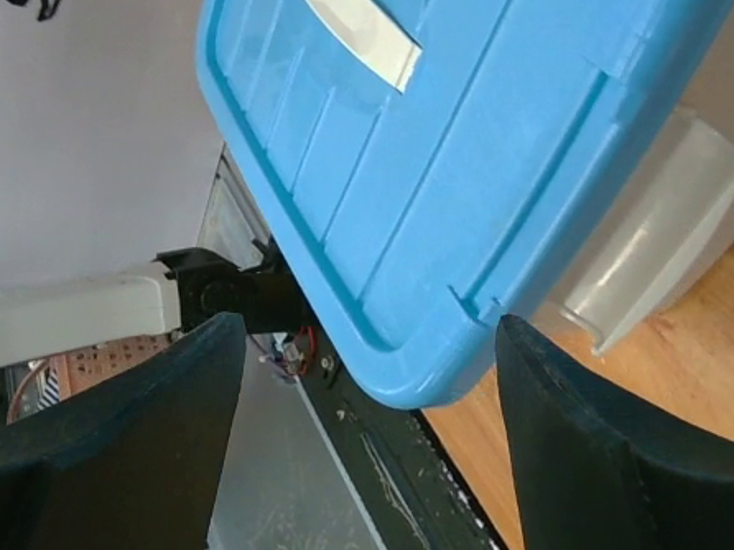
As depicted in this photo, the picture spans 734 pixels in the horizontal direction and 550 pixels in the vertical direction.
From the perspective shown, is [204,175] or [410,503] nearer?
[410,503]

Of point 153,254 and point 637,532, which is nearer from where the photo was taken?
point 637,532

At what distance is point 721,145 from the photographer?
18.5 centimetres

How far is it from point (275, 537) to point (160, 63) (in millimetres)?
578

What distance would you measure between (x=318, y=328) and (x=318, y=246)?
1.198 feet

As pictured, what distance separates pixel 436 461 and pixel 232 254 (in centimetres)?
44.5

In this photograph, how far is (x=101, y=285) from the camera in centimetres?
56.0

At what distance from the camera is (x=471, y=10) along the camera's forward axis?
0.723ft

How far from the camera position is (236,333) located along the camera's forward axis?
0.469 feet

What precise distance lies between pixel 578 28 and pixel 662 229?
0.070m

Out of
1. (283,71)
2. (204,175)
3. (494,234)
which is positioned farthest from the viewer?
(204,175)

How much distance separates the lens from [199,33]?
1.433ft

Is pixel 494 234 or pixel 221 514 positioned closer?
pixel 494 234

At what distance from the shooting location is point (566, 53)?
18.6 cm

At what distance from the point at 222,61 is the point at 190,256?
0.254 m

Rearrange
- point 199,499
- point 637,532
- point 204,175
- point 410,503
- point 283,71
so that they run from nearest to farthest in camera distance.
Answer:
point 637,532
point 199,499
point 283,71
point 410,503
point 204,175

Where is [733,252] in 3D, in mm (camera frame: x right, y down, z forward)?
(189, -11, 321)

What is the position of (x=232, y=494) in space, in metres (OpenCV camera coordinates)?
(-0.178, 0.291, 0.874)

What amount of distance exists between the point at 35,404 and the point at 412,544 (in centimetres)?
74.9

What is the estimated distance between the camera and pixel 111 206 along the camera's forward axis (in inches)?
34.18

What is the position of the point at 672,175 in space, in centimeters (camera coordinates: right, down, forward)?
(9.6, -3.1, 19.6)

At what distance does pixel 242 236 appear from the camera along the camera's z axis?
0.829 m

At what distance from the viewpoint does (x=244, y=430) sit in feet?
2.749
